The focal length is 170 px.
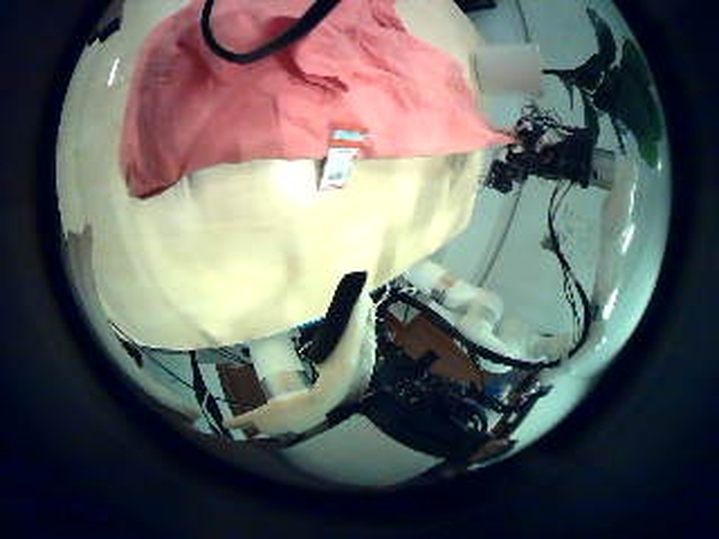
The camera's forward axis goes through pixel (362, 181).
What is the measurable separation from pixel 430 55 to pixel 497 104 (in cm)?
92.0

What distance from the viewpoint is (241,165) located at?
15.0 centimetres

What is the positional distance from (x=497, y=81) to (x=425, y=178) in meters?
0.398

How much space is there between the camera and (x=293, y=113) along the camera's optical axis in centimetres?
13.5

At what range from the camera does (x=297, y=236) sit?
0.212 metres

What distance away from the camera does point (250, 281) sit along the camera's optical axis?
183 mm

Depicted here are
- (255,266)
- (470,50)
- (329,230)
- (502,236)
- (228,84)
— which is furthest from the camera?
(502,236)

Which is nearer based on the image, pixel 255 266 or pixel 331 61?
pixel 331 61

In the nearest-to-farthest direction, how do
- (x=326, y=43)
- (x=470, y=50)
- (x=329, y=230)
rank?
1. (x=326, y=43)
2. (x=329, y=230)
3. (x=470, y=50)

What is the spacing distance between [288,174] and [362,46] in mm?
173

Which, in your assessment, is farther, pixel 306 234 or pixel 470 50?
pixel 470 50

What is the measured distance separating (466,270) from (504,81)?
1.324m

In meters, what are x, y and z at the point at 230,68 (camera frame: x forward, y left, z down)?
(0.093, 0.103, -0.088)

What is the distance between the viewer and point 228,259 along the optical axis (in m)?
0.160

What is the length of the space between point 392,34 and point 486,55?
42.3 centimetres

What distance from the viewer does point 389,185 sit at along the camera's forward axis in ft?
0.955

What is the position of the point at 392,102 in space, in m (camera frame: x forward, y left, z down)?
(0.209, -0.039, -0.105)

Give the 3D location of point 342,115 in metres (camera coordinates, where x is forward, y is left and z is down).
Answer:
(0.170, 0.020, -0.069)

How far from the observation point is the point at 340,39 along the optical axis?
0.145 metres

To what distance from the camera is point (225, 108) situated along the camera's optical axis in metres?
0.101

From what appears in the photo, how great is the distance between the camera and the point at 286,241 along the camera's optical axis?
0.204m

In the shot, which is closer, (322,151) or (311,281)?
(322,151)

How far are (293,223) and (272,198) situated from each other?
1.69 inches
